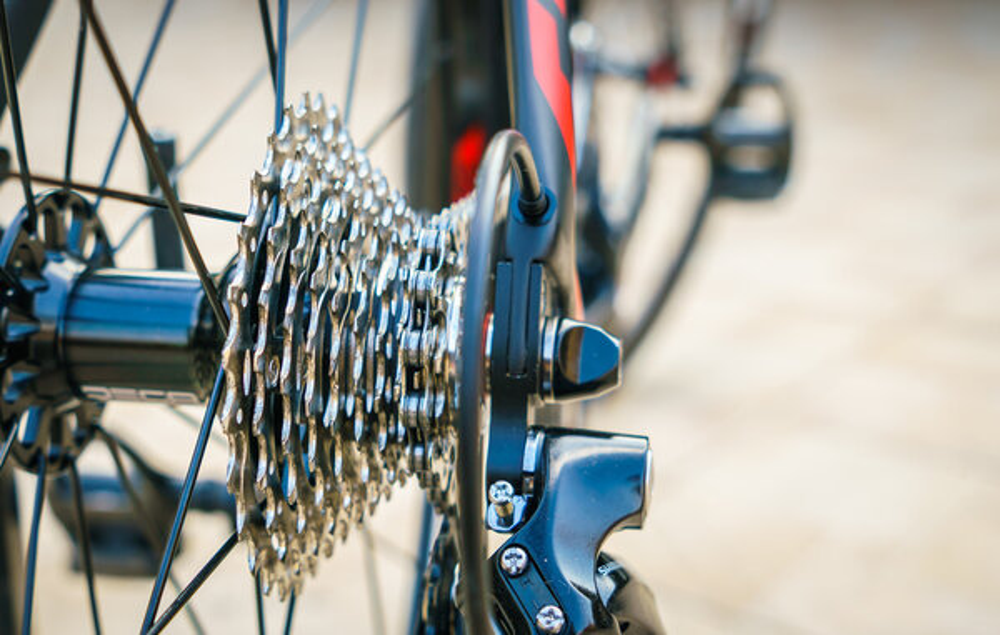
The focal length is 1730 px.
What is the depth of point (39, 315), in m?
0.505
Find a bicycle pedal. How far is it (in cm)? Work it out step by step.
Position in the image: (750, 139)
Opposite edges: (744, 199), (759, 72)
Apparent size = sqrt((759 - 744)^2 + (199 - 72)^2) = 128 px
Real size ≈ 7.5 cm
Distance = focal length * real size / apparent size = 1730 * 7.5 / 128 = 101.4 cm
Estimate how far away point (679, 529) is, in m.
0.926
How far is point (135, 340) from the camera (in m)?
0.501
